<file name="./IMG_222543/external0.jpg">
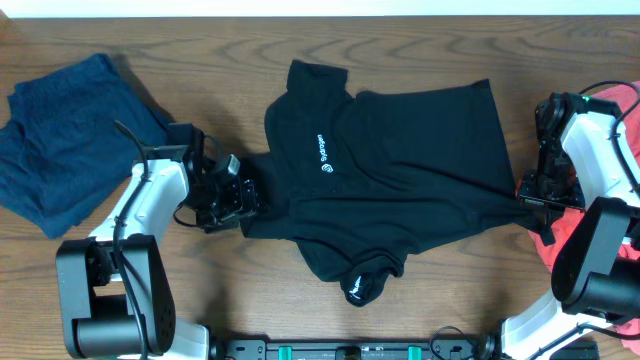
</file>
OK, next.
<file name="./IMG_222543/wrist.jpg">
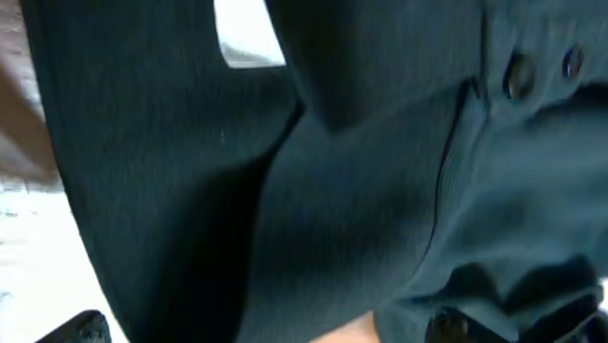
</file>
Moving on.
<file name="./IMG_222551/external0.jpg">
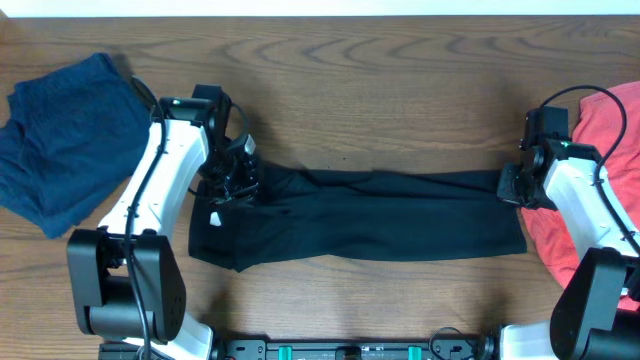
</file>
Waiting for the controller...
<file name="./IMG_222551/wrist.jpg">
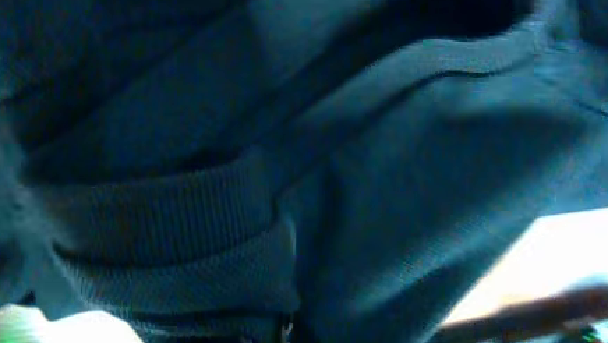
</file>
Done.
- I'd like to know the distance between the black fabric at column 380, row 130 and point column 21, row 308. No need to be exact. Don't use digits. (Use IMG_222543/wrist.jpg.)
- One hundred thirteen millimetres.
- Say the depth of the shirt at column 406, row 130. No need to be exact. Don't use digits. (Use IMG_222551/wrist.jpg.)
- Two hundred eighteen millimetres.
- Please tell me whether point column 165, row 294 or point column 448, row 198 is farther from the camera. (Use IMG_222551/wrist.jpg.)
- Point column 448, row 198.
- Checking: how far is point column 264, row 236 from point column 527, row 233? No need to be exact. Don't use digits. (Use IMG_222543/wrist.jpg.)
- One hundred sixty-nine millimetres.
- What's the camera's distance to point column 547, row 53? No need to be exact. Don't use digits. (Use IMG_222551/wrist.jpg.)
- Two hundred twenty-nine millimetres.
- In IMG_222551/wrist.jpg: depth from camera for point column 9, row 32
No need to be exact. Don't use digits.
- One hundred twenty-four millimetres.
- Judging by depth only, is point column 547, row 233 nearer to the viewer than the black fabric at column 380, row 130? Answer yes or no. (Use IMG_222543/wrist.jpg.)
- No.
